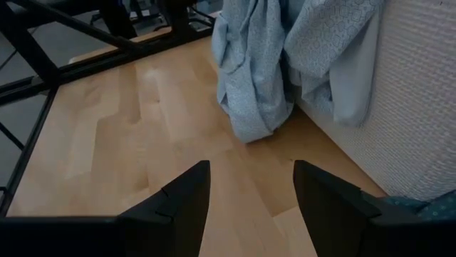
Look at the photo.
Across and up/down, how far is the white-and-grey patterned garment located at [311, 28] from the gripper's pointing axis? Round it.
The alignment correction needed for the white-and-grey patterned garment located at [311, 28] in the end effector's frame is 0.06m to the right and 0.07m up.
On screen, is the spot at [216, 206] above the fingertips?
No.
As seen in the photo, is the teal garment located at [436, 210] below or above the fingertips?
The teal garment located at [436, 210] appears below the fingertips in the photo.
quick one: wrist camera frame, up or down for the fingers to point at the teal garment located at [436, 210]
Down, toward the teal garment located at [436, 210].
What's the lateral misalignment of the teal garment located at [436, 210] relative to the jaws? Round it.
Roughly 0.16m to the right.
